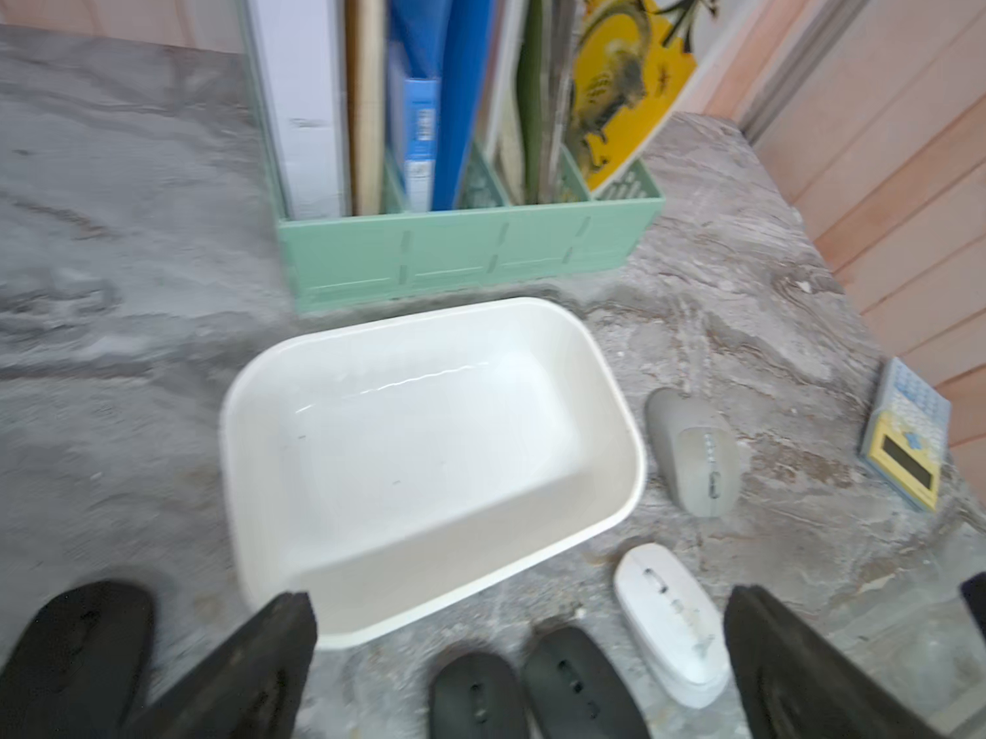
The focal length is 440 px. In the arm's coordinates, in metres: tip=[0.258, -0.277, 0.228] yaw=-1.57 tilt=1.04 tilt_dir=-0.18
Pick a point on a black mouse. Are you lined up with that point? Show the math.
Black mouse: pixel (475, 694)
Where the gripper would land, going straight down: (418, 626)
Error right in the image: about 0.034 m
Error up in the image: about -0.032 m
Image right, in the arm's axes = (cos(yaw), sin(yaw)) = (cos(-1.57), sin(-1.57)) = (0.001, -1.000)
Image up, in the arm's axes = (-sin(yaw), cos(yaw)) = (1.000, 0.001)
Move = error right * image right + error up * image up = 0.034 * (0.001, -1.000) + (-0.032) * (1.000, 0.001) = (-0.032, -0.034) m
Target = tip + move = (0.258, -0.277) + (-0.032, -0.034) = (0.226, -0.311) m
Distance to move = sqrt((-0.032)^2 + (-0.034)^2) = 0.047 m
Lined up (within 0.02 m)? 0.047 >= 0.02, so no
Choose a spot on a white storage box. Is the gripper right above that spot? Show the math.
White storage box: pixel (432, 448)
Where the gripper would land, going straight down: (418, 626)
Error right in the image: about -0.003 m
Error up in the image: about 0.106 m
Image right, in the arm's axes = (cos(yaw), sin(yaw)) = (cos(-1.57), sin(-1.57)) = (0.001, -1.000)
Image up, in the arm's axes = (-sin(yaw), cos(yaw)) = (1.000, 0.001)
Move = error right * image right + error up * image up = -0.003 * (0.001, -1.000) + 0.106 * (1.000, 0.001) = (0.106, 0.003) m
Target = tip + move = (0.258, -0.277) + (0.106, 0.003) = (0.364, -0.274) m
Distance to move = sqrt(0.106^2 + 0.003^2) = 0.106 m
Lined up (within 0.02 m)? 0.106 >= 0.02, so no
